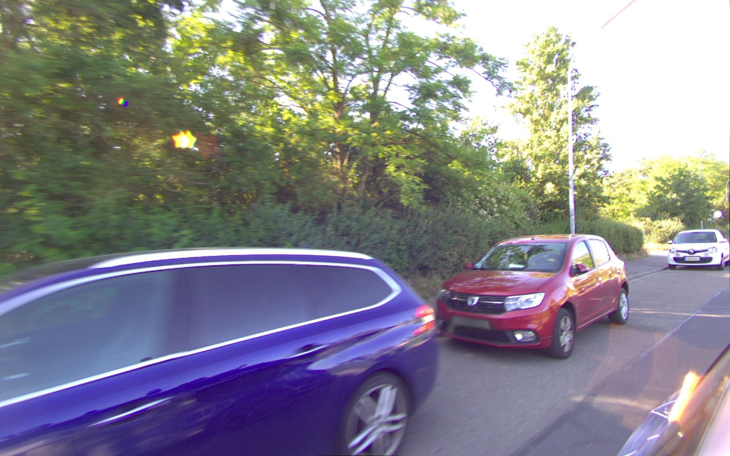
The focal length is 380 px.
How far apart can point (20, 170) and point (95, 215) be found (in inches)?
38.4

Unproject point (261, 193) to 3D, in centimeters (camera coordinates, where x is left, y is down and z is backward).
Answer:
(191, -57, -733)

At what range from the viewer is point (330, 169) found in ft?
28.0

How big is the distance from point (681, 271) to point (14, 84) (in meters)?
18.2

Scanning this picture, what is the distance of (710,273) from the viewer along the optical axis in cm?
1281

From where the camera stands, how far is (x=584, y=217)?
17547 millimetres

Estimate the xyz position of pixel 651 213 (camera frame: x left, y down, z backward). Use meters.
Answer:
(-22.74, -0.77, -29.50)

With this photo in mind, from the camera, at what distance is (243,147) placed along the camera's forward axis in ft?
20.3

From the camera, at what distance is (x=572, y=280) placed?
16.2 ft

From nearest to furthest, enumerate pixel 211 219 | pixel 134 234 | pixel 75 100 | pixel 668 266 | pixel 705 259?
pixel 75 100 < pixel 134 234 < pixel 211 219 < pixel 705 259 < pixel 668 266

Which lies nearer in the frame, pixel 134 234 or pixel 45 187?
pixel 45 187

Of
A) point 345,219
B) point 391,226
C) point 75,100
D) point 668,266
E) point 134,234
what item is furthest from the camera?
point 668,266

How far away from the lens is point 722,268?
46.4 ft

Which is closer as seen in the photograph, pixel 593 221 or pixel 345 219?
pixel 345 219

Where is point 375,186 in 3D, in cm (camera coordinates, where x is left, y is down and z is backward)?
(-40, -93, -989)

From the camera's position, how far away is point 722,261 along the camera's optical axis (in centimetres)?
1417

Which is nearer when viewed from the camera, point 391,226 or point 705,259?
point 391,226

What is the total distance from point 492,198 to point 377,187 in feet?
14.3

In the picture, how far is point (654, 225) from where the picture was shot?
2806 cm

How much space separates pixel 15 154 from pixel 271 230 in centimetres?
331

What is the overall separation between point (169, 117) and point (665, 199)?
129 feet

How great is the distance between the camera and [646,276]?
40.8ft

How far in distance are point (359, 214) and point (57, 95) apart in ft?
16.3
